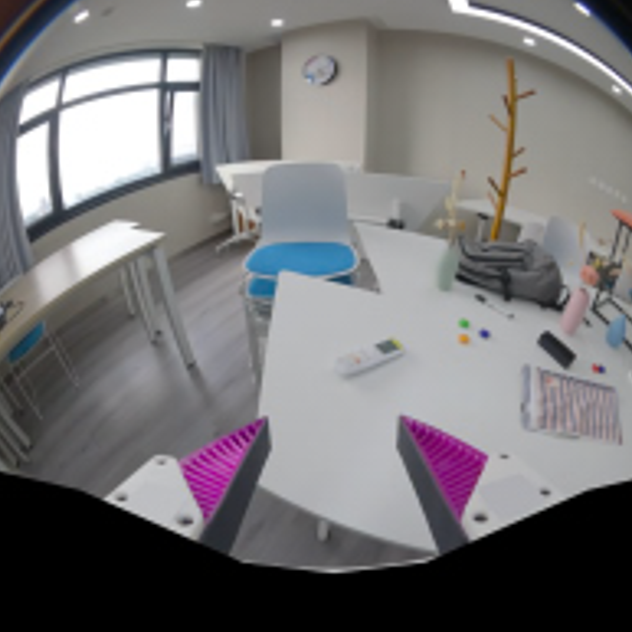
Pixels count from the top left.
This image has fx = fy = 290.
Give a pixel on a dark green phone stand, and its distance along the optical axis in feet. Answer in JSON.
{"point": null, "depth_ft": null}
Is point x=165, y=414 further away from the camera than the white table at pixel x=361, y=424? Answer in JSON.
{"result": true}
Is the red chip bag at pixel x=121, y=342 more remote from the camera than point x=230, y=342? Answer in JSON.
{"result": null}
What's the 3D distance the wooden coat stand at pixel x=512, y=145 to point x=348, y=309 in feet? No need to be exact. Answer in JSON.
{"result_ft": 4}
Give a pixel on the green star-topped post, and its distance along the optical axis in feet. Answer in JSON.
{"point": null, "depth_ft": null}
